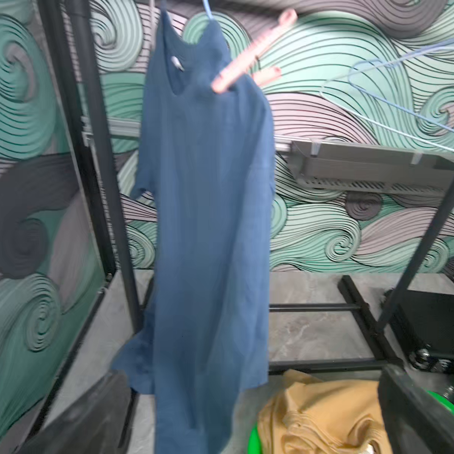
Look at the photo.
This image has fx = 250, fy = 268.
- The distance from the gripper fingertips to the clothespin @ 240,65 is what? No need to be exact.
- 19 cm.
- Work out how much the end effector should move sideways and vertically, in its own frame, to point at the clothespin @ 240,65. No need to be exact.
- Left 1 cm, up 11 cm.
